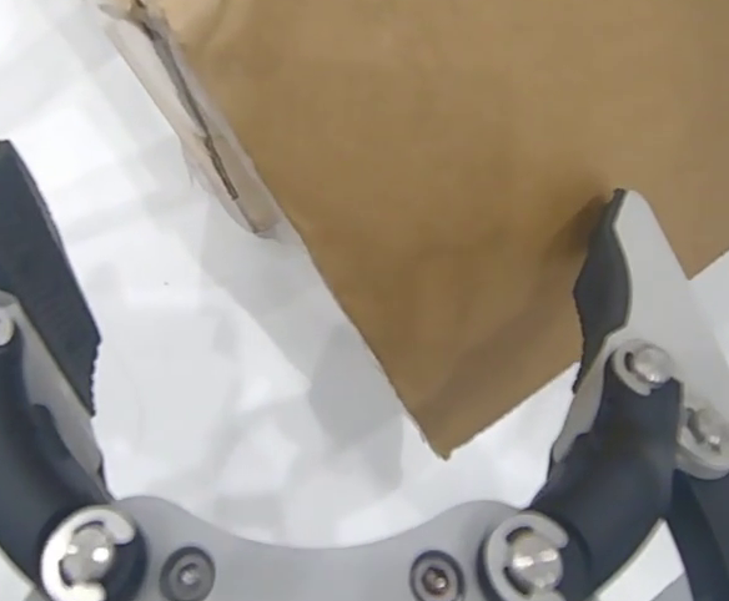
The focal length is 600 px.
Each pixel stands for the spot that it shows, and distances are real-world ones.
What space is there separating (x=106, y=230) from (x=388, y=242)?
16.2 centimetres

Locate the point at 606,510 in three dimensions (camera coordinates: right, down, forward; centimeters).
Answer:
(2.7, 2.3, 7.6)

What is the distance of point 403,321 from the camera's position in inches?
5.05

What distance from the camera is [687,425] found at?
92 millimetres

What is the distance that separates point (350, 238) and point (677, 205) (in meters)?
0.089

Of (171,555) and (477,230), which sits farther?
(477,230)

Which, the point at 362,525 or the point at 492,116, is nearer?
the point at 492,116

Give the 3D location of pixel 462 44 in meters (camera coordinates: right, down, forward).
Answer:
(0.018, -0.045, 0.101)

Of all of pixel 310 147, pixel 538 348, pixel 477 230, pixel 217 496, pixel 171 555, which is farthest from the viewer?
pixel 217 496

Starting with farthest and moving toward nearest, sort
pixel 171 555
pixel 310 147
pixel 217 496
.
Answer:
pixel 217 496
pixel 310 147
pixel 171 555

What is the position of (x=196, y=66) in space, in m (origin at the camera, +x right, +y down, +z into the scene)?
(-0.025, -0.034, 0.082)

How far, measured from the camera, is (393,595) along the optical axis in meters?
0.065

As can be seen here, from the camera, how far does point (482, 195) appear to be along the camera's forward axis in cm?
12.0

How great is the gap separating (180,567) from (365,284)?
63 mm

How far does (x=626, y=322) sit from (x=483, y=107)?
0.044 m

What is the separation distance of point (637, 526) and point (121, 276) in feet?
0.670

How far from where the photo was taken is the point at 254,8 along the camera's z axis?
81 millimetres

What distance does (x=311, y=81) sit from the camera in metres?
0.091

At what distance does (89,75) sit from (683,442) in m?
0.251

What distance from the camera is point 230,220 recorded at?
9.36 inches

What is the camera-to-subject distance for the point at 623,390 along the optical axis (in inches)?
3.58

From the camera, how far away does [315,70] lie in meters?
0.091

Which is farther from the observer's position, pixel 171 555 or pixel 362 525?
pixel 362 525
